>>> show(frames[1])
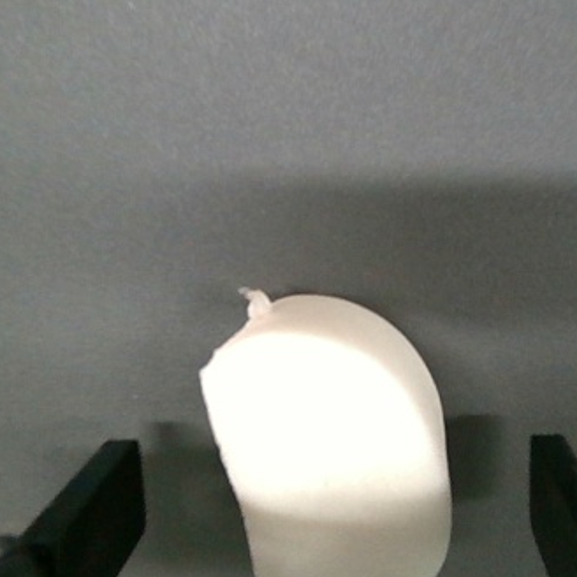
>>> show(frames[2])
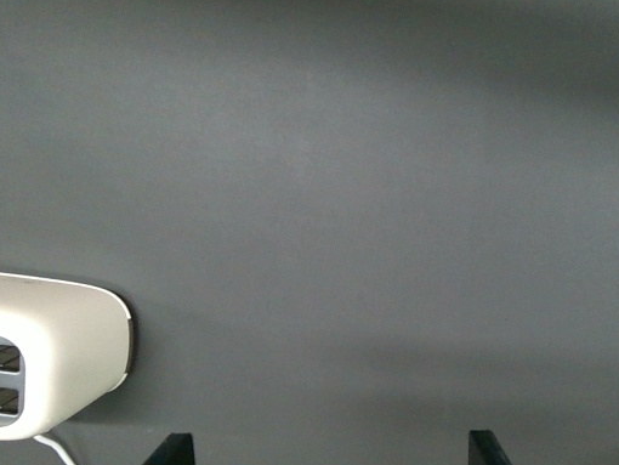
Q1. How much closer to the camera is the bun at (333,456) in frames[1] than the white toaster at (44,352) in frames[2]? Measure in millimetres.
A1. 302 millimeters

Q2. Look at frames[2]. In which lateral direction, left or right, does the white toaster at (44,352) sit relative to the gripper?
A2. left

